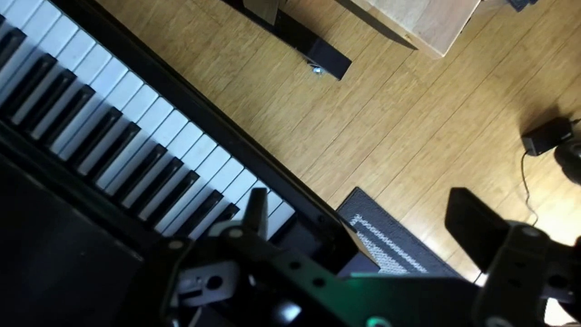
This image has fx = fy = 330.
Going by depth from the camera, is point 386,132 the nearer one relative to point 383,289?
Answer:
no
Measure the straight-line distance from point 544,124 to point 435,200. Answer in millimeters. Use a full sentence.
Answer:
A string stretched from point 544,124 to point 435,200 would measure 506 millimeters.
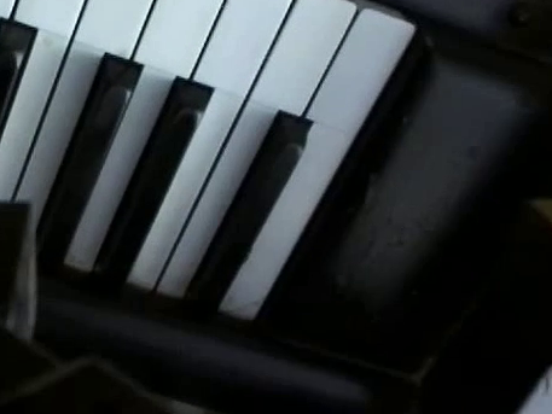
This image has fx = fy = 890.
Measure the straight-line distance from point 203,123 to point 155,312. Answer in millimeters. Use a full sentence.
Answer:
A string stretched from point 203,123 to point 155,312 would measure 84 millimeters.
